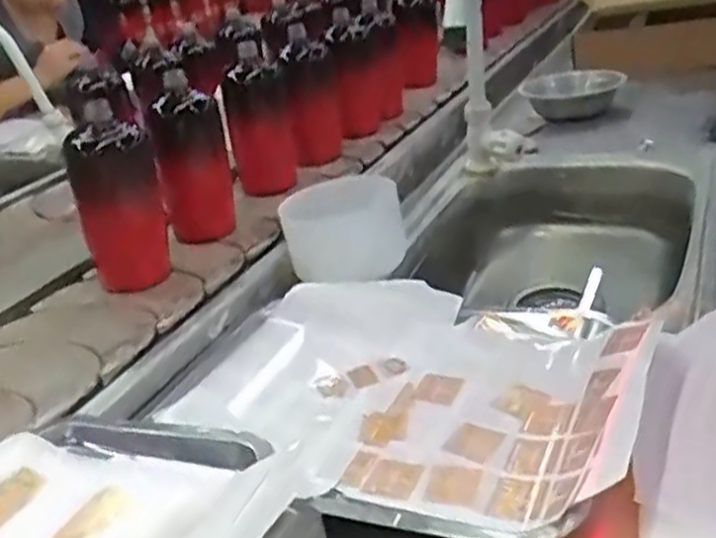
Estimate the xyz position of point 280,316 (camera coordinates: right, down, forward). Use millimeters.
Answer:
(-74, 46, 728)

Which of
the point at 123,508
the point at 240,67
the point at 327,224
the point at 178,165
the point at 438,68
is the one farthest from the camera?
the point at 438,68

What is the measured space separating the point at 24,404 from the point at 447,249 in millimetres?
698

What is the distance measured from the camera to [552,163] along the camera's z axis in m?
1.11

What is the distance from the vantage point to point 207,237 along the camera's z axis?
916 millimetres

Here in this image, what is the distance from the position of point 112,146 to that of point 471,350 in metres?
0.40

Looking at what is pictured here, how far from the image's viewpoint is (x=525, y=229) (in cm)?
108.3

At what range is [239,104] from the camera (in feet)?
3.30

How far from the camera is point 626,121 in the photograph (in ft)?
4.44

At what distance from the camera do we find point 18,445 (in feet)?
1.71

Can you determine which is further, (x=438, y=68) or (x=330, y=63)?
(x=438, y=68)

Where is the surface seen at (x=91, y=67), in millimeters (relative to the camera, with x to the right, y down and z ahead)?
(-373, -282, 1063)

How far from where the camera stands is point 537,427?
52.9cm

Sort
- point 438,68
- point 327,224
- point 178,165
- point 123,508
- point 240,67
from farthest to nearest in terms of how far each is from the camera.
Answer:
point 438,68
point 240,67
point 178,165
point 327,224
point 123,508

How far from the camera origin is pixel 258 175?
105.5cm

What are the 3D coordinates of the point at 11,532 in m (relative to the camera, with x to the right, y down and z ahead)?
(-0.209, 0.159, 0.456)

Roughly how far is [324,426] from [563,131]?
0.97 meters

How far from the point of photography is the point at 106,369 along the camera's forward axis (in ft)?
2.19

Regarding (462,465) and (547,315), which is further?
(547,315)

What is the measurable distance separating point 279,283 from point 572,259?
452mm

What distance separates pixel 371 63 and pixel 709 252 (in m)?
0.61

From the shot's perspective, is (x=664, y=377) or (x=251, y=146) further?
(x=251, y=146)

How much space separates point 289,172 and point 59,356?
479mm
